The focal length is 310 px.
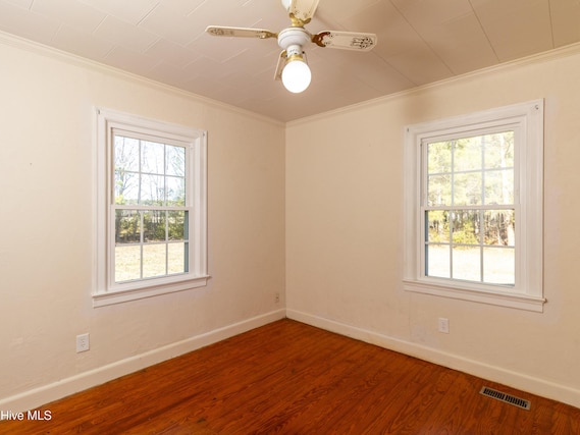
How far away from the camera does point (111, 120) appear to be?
2591 millimetres

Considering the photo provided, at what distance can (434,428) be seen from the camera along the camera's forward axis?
202cm

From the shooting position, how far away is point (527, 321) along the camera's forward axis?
2460mm

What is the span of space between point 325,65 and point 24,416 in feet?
11.0

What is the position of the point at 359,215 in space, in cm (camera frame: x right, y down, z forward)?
(77, -2, 345)

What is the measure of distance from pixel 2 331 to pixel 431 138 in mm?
3785

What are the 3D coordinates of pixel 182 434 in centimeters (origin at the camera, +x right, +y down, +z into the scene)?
(-68, 137, 195)

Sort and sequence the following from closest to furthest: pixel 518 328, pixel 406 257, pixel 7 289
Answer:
pixel 7 289, pixel 518 328, pixel 406 257

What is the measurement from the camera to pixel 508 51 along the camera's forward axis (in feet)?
7.63

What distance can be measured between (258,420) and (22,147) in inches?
99.4

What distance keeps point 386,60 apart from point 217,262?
2.51m

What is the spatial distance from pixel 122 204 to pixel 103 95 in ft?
3.00

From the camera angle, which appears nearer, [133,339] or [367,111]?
[133,339]

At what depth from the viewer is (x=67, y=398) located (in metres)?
2.28

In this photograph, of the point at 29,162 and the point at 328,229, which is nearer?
the point at 29,162

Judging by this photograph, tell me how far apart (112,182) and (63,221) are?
1.59 feet

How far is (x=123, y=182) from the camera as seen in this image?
108 inches

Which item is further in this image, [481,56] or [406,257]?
[406,257]

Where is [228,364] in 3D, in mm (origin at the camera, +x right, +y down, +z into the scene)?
(-565, 1353, 2843)

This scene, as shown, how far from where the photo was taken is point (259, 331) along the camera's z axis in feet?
11.9

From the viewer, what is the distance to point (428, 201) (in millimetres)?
3070

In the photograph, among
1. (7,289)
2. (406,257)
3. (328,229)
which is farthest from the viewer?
(328,229)

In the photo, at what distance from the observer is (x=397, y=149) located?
3.17 meters
